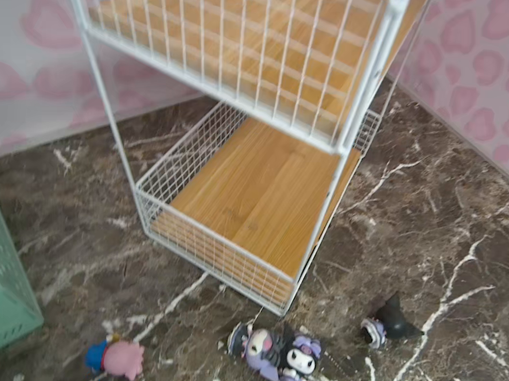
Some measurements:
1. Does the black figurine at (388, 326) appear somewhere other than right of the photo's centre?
no
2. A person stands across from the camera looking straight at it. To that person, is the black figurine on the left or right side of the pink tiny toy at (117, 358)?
left
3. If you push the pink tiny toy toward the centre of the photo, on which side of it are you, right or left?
left
